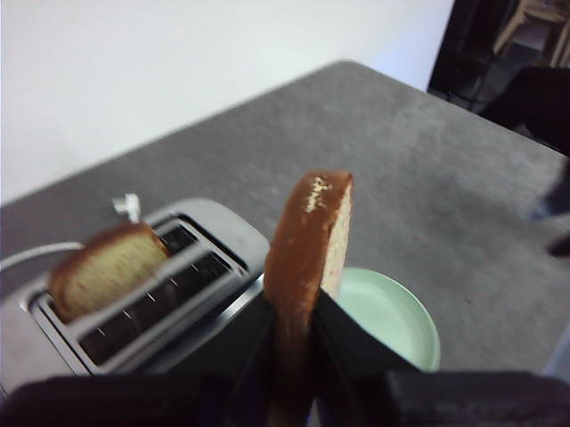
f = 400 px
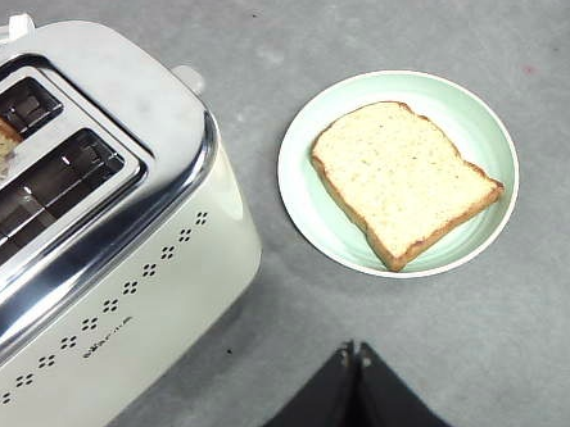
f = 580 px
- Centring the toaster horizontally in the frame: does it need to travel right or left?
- Right
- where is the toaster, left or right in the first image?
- Left
